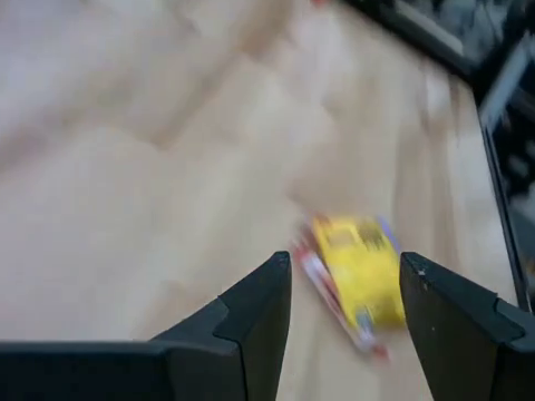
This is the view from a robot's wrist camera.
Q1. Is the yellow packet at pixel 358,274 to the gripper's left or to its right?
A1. In this image, the yellow packet at pixel 358,274 sits on the gripper's right.

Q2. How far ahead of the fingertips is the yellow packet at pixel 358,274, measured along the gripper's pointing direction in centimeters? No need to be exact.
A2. The approach depth from the fingertips to the yellow packet at pixel 358,274 is about 11 cm.

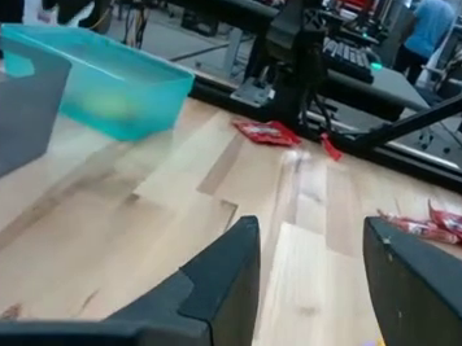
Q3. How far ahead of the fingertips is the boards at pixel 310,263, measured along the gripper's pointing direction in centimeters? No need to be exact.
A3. The approach depth from the fingertips to the boards at pixel 310,263 is about 20 cm.

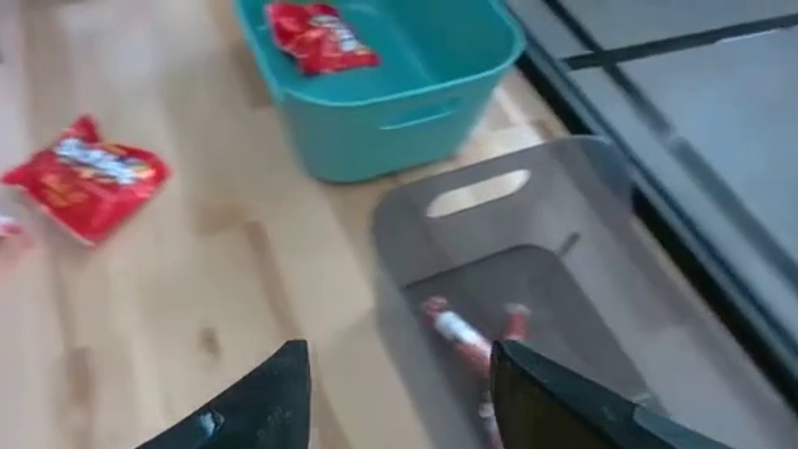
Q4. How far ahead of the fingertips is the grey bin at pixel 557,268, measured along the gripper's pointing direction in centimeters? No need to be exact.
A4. The approach depth from the fingertips to the grey bin at pixel 557,268 is about 20 cm.

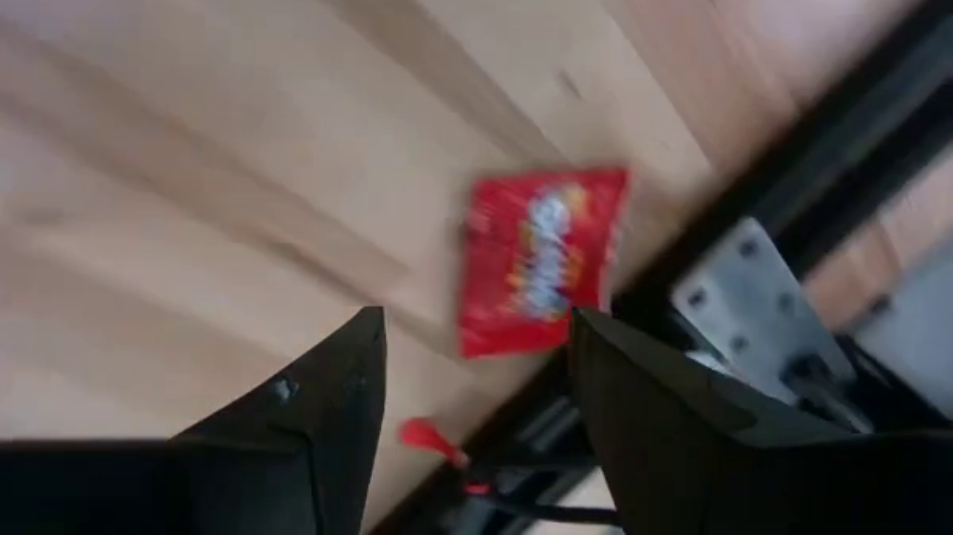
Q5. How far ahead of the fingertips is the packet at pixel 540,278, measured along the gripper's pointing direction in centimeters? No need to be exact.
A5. The approach depth from the fingertips to the packet at pixel 540,278 is about 10 cm.

